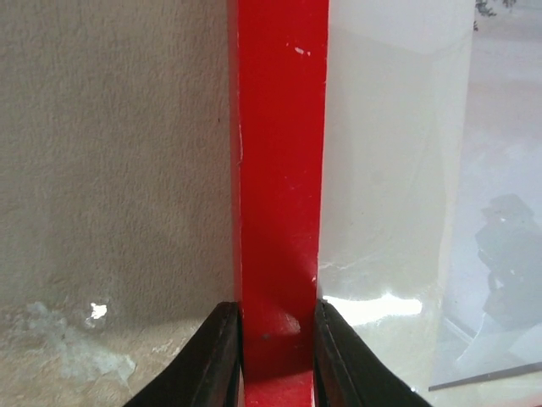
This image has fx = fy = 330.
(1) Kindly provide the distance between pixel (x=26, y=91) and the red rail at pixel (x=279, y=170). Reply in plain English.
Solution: Roughly 63 mm.
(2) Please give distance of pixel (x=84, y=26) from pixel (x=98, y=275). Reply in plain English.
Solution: ~63 mm
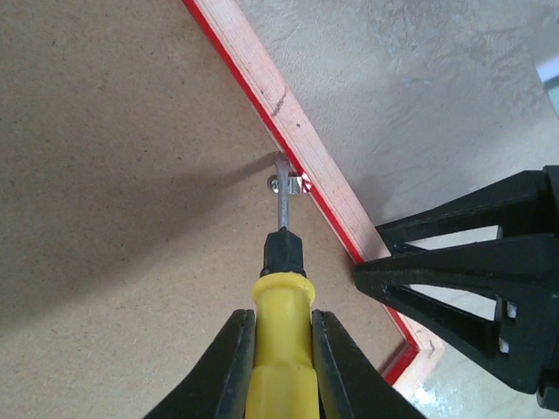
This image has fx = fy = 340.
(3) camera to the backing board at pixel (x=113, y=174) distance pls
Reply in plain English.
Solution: Approximately 124 mm.
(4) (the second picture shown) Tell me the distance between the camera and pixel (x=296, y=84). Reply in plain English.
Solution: Its depth is about 165 mm.
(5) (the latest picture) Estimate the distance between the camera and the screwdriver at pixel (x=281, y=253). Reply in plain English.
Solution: Close to 104 mm.
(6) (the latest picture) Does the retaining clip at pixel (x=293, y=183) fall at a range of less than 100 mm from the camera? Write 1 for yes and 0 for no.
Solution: 0
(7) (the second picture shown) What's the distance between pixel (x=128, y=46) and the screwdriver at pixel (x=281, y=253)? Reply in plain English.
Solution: Around 96 mm.
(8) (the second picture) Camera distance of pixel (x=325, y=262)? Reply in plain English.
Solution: Its depth is about 166 mm.
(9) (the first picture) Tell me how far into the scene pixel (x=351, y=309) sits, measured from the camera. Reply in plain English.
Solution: The depth is 104 mm.
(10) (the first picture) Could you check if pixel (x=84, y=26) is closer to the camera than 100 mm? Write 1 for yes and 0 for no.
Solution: 1
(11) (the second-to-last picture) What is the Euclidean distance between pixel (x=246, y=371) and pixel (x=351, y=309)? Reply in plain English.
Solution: Estimated: 38 mm.
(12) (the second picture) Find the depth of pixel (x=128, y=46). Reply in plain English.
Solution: Around 125 mm.
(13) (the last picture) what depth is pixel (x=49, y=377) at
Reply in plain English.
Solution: Depth: 116 mm.
